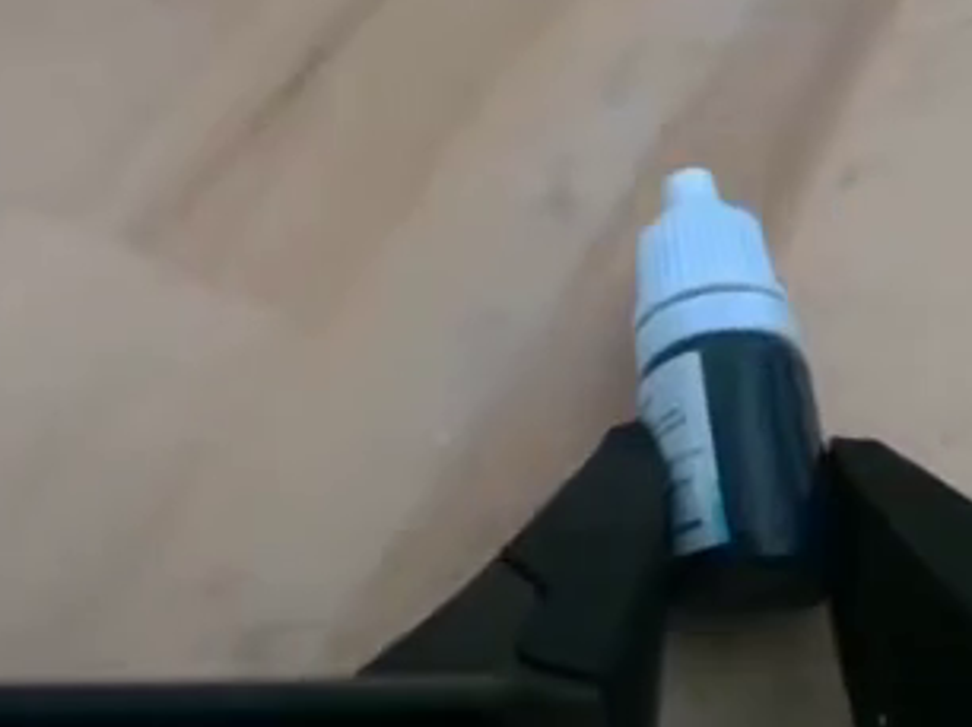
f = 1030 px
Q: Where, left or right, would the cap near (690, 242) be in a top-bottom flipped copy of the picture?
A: Right
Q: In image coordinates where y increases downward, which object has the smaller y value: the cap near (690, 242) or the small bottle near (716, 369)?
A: The cap
